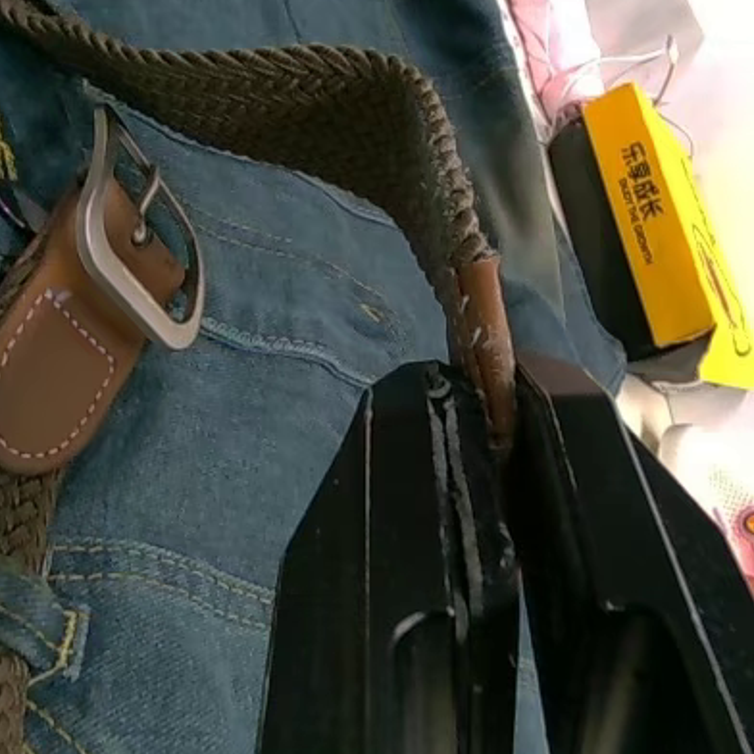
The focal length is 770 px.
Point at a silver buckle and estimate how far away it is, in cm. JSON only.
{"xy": [100, 264], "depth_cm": 14.1}
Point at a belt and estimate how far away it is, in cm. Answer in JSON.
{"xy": [349, 116], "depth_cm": 12.1}
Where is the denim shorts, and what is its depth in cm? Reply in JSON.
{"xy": [143, 620], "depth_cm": 15.1}
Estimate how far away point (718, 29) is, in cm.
67.4
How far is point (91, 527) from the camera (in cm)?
14.9
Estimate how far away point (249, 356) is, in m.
0.21
